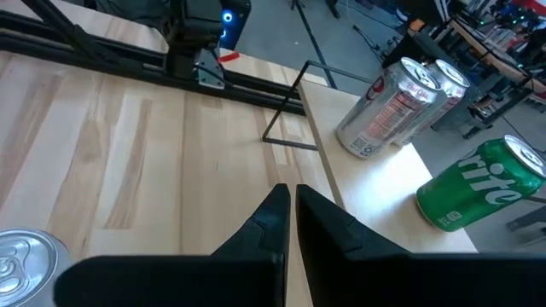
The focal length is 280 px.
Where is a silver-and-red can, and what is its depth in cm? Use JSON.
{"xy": [401, 95], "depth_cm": 30.3}
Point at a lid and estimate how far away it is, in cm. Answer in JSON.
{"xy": [27, 247], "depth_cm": 18.3}
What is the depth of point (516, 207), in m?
2.560
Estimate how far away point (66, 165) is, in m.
0.346
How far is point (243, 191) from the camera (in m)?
0.437
